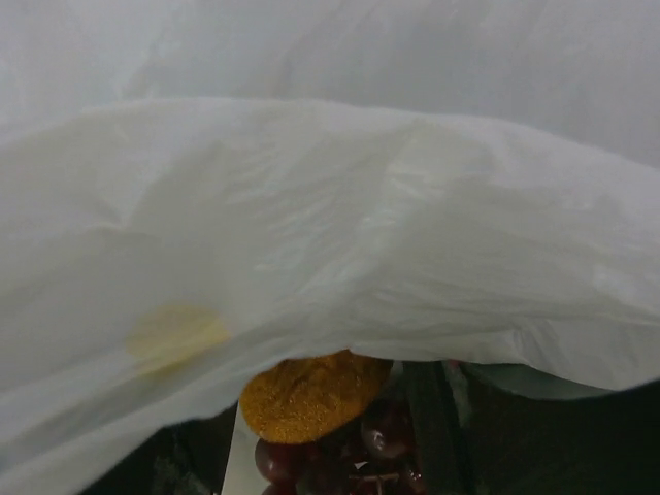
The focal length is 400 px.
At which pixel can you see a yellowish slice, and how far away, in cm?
(174, 335), 9.0 cm

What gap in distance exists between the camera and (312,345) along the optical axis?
10.0cm

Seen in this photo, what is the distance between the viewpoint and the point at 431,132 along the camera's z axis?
105 millimetres

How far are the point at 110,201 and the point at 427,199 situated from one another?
0.261ft

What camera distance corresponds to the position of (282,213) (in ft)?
0.33

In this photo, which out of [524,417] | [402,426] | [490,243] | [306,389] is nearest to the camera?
[524,417]

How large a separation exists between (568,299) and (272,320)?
0.227 feet

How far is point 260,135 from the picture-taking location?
10.4 centimetres

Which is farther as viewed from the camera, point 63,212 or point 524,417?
point 63,212

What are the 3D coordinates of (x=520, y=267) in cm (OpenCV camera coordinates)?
(4.5, 0.4, 9.3)

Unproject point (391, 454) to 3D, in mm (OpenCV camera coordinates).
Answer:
(23, 74, 143)

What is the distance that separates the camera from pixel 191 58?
14.2cm

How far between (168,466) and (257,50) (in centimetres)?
13.0

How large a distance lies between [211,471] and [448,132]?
10.2 cm

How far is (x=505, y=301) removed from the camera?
0.308ft

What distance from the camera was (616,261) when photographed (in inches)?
3.73

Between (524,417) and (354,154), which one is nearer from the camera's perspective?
(524,417)

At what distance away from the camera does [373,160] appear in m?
0.10
